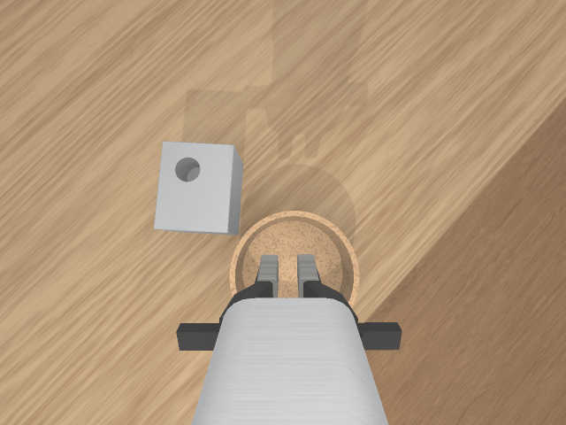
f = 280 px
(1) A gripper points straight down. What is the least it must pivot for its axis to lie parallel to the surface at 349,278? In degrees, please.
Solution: Approx. 2 deg.
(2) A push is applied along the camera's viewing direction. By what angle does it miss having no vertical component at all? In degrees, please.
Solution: Approx. 84 deg.
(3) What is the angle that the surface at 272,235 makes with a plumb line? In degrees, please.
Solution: Approx. 90 deg.
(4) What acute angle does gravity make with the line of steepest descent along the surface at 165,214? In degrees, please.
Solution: Approx. 90 deg.
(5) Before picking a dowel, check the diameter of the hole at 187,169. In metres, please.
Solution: Approx. 0.019 m.
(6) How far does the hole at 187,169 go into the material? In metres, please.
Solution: Approx. 0.028 m.
